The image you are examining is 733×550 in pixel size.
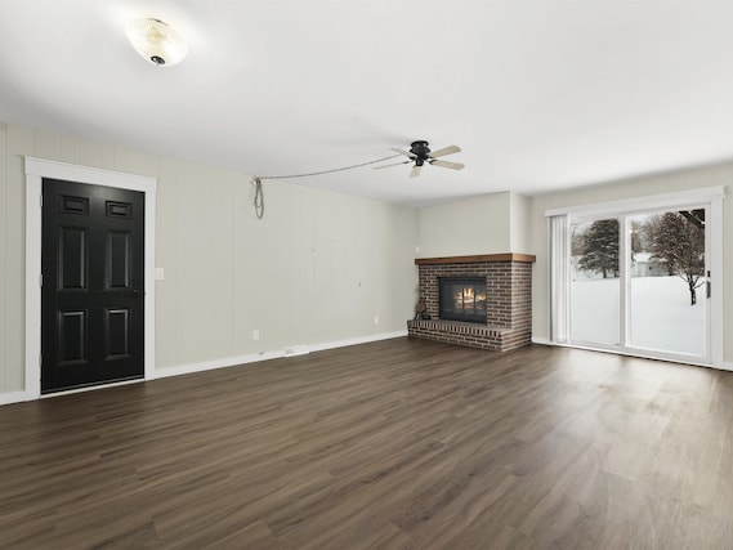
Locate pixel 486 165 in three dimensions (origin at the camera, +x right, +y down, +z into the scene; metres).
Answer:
(1.43, -1.30, 4.33)

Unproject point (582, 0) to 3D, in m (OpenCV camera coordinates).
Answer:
(1.04, -1.32, 1.74)

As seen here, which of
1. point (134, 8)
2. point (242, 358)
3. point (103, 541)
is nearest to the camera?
point (103, 541)

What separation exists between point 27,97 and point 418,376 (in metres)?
4.10

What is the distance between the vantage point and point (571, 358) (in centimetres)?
475

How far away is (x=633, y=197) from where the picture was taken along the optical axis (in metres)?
4.89

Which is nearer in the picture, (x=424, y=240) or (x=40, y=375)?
(x=40, y=375)

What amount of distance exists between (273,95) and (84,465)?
2675 millimetres

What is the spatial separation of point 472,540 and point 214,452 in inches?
63.1

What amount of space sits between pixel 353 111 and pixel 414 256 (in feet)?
13.9

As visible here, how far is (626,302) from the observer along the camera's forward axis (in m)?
5.02

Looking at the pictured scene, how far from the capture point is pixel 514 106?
2.83 meters

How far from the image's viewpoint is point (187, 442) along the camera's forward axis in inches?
96.8

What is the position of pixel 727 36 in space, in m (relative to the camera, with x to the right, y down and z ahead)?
(1.98, -1.31, 1.99)

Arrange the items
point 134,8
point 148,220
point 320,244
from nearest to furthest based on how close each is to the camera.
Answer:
point 134,8
point 148,220
point 320,244

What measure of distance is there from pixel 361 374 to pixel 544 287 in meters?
3.48

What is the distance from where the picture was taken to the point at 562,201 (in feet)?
18.4

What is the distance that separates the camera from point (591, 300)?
547 cm

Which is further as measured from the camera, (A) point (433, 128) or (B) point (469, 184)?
(B) point (469, 184)

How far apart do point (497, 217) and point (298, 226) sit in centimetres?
307

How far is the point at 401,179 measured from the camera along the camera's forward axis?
4.97 m

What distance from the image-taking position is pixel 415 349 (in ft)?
17.9
